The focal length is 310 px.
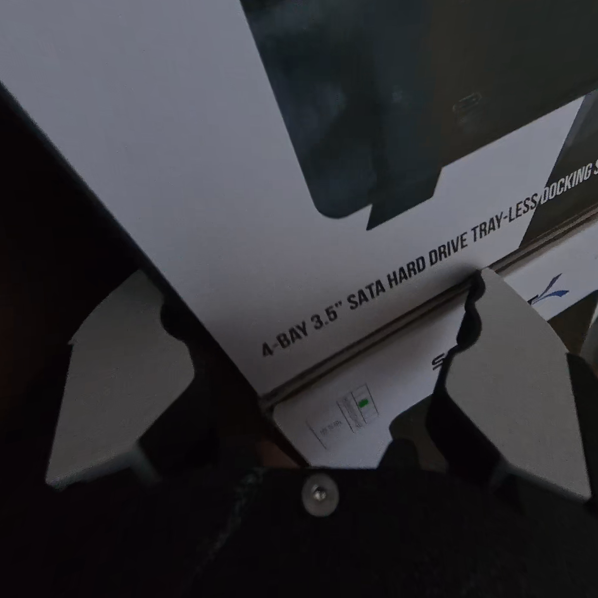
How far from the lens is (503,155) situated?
3.71 inches

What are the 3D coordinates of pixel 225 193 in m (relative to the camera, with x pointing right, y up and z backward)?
(-0.017, 0.025, -0.074)

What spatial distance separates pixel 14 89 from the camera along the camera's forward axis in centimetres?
5.5

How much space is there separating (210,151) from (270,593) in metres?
0.076

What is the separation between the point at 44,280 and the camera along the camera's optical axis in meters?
0.124

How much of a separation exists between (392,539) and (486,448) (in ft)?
0.089

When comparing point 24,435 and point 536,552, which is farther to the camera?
point 24,435

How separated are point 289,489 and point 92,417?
43mm

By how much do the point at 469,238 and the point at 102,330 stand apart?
12.1cm

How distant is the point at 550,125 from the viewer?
0.094 m

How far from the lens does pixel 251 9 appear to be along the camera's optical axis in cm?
5.8

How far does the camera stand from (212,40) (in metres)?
0.059

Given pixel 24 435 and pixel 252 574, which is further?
pixel 24 435

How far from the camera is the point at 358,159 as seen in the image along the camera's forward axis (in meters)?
0.080

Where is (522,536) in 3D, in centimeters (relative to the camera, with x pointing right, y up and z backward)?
(3.3, -3.4, -4.5)

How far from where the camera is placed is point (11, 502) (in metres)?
0.056

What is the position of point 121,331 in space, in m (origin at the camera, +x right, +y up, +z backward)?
(-0.046, -0.008, -0.088)

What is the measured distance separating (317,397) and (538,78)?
12.8 centimetres

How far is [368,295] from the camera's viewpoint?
108 mm

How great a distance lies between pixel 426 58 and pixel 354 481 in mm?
94
